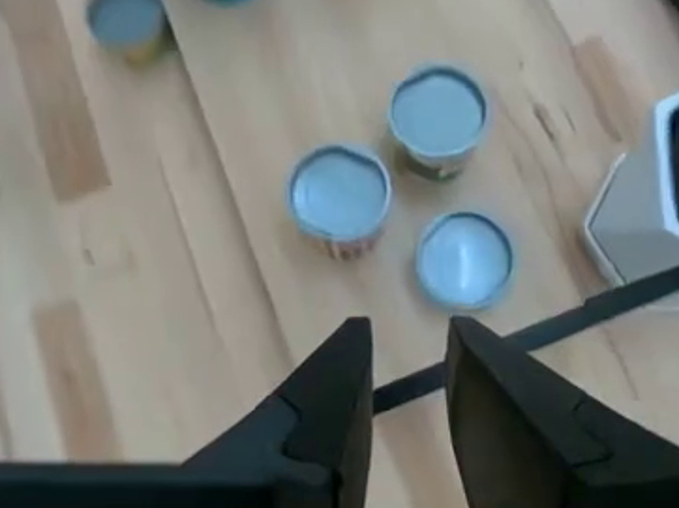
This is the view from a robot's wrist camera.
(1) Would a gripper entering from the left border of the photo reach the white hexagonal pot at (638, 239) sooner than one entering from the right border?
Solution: no
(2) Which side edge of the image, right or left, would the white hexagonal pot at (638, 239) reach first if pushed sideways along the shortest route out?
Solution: right
